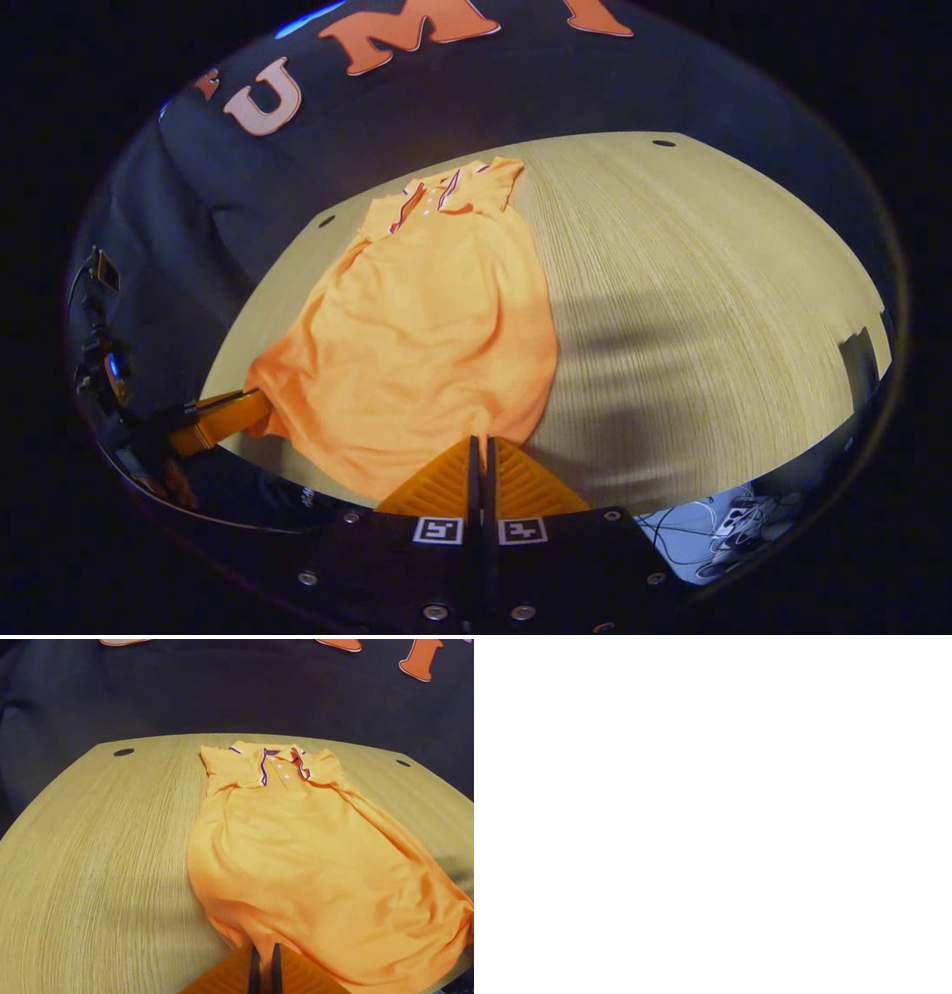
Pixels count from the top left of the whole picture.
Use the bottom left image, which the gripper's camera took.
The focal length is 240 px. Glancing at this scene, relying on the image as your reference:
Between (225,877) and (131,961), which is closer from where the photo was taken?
(131,961)

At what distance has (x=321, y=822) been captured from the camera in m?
0.310

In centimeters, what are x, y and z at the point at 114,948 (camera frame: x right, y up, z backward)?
(-11.0, -12.0, -15.4)

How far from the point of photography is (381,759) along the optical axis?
2.103ft

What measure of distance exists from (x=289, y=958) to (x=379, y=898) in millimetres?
147

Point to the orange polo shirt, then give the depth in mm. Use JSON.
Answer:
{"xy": [304, 873], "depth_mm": 232}

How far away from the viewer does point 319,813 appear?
328 millimetres

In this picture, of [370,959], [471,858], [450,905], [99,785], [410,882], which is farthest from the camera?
[99,785]

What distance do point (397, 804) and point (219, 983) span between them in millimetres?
450

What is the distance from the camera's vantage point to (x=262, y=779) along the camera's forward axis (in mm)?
404

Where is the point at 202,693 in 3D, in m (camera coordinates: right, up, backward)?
(-0.109, 0.407, -0.607)

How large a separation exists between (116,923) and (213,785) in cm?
27.0

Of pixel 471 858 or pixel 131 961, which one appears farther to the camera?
pixel 471 858

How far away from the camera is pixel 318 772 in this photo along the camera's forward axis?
1.436 ft

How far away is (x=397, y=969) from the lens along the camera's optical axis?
12.3cm

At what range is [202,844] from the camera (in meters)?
0.263

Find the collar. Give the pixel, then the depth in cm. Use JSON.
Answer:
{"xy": [288, 754], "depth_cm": 51.9}

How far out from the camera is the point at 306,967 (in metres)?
0.097

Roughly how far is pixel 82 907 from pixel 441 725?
1208 millimetres
